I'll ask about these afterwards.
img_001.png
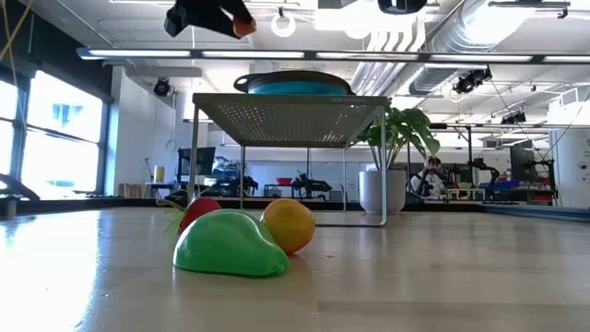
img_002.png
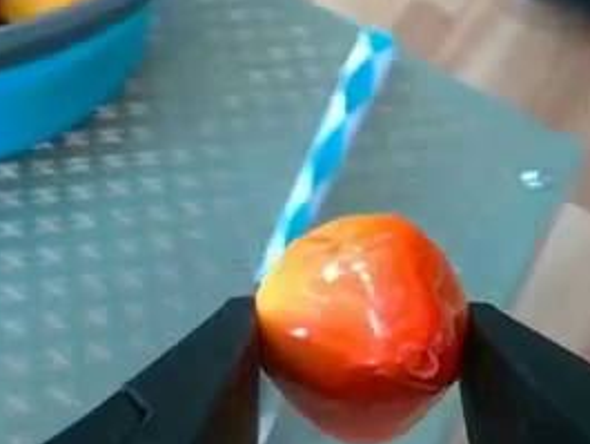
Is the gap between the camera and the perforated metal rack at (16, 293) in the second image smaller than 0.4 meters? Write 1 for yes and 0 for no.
1
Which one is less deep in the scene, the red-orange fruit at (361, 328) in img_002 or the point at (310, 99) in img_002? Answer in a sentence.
In the depth comparison of the red-orange fruit at (361, 328) in img_002 and the point at (310, 99) in img_002, the closer one is the red-orange fruit at (361, 328) in img_002.
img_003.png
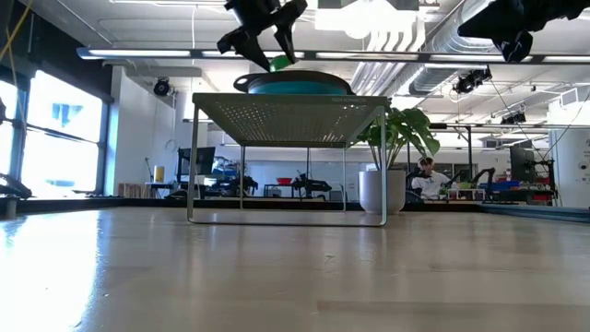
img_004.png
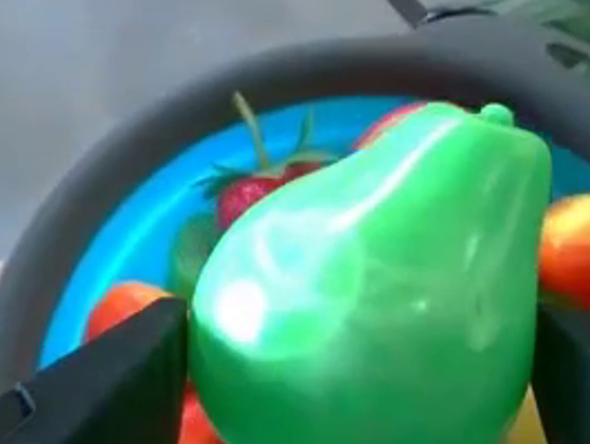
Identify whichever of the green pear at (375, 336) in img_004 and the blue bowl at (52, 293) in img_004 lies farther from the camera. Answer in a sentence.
When the green pear at (375, 336) in img_004 and the blue bowl at (52, 293) in img_004 are compared by camera distance, the farther is the blue bowl.
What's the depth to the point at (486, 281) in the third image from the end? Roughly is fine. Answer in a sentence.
The distance between the camera and the point at (486, 281) in the third image from the end comes out to 0.24 meters.
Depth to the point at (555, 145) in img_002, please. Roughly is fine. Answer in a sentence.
The distance from the camera to the point at (555, 145) in img_002 is 0.28 meters.
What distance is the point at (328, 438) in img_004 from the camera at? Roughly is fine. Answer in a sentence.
The range from the camera to the point at (328, 438) in img_004 is 0.09 meters.
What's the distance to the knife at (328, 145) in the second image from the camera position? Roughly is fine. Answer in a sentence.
From where the picture was taken, the knife at (328, 145) in the second image is about 0.25 meters away.
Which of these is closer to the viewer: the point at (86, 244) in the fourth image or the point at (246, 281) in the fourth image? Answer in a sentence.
For the point at (86, 244) in the fourth image versus the point at (246, 281) in the fourth image, closer to the camera is the point at (246, 281) in the fourth image.
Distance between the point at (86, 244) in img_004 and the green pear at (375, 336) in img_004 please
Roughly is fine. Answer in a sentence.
The point at (86, 244) in img_004 and the green pear at (375, 336) in img_004 are 0.11 meters apart.
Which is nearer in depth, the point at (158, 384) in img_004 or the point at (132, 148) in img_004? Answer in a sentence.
Of the two, the point at (158, 384) in img_004 and the point at (132, 148) in img_004, the one nearest the camera is the point at (158, 384) in img_004.
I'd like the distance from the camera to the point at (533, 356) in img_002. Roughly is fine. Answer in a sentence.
In camera coordinates, the point at (533, 356) in img_002 has a depth of 0.09 meters.
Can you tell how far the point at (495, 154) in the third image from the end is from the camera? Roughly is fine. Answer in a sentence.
Along the camera's viewing axis, the point at (495, 154) in the third image from the end is 0.27 meters out.
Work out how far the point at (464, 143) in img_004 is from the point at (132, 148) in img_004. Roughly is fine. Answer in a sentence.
The point at (132, 148) in img_004 lies at a distance from the point at (464, 143) in img_004 of about 0.11 meters.
